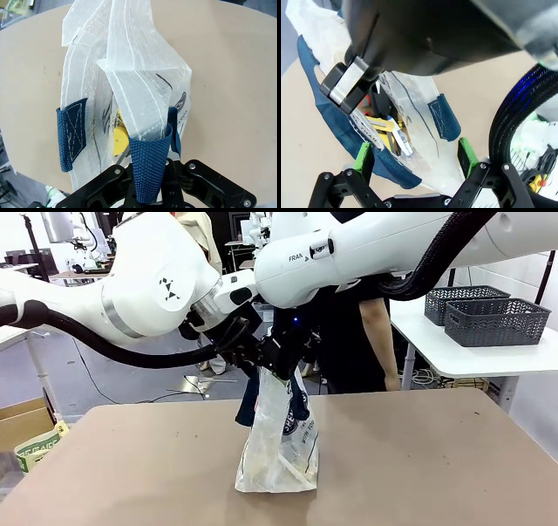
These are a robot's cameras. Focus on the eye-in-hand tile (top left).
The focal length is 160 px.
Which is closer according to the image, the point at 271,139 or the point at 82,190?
the point at 82,190

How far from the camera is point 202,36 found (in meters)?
0.30

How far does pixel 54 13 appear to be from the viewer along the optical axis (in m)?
0.33

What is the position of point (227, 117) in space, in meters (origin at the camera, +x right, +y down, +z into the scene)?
(0.214, 0.026, 0.336)

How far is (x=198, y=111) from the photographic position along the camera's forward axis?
343mm

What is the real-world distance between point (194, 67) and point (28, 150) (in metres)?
0.58

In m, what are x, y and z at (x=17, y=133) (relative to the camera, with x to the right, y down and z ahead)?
(-0.438, 0.094, 0.438)

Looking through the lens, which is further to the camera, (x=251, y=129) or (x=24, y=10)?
(x=24, y=10)

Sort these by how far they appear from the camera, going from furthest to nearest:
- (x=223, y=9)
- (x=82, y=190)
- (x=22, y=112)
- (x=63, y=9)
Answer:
(x=22, y=112), (x=63, y=9), (x=223, y=9), (x=82, y=190)

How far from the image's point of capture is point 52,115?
397 millimetres

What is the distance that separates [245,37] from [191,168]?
0.36 meters

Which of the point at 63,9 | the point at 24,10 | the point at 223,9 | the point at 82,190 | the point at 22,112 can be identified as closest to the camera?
the point at 82,190

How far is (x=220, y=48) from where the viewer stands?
0.994 ft

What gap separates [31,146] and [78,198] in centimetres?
50.2

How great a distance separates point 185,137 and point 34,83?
0.44 metres

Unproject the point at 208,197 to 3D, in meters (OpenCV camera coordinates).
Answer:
(0.045, 0.058, 0.082)

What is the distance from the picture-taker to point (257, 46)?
11.18 inches

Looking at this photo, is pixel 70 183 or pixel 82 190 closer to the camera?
pixel 82 190

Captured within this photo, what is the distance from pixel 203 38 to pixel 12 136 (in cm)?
68.2

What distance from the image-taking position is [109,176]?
9.2cm

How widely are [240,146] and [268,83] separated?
0.18m

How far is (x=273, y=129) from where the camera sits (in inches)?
12.70

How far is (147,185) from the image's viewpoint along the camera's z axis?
77mm
